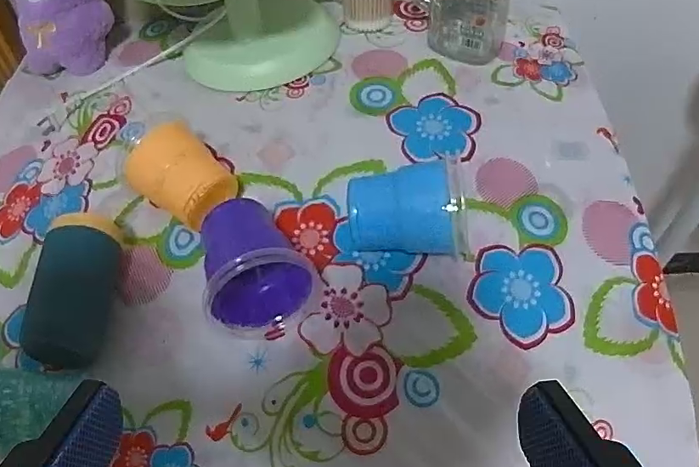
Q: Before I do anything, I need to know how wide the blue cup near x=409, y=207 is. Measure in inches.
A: My estimate is 3.1 inches.
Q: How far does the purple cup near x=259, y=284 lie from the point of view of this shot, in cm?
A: Roughly 36.2 centimeters.
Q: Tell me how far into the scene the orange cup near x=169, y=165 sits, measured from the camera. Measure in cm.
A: Approximately 38.4 centimeters.
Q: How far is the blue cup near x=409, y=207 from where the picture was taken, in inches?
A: It's roughly 13.5 inches from the lens.
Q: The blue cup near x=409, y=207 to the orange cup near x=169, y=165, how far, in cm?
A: I'd say 18.2 centimeters.
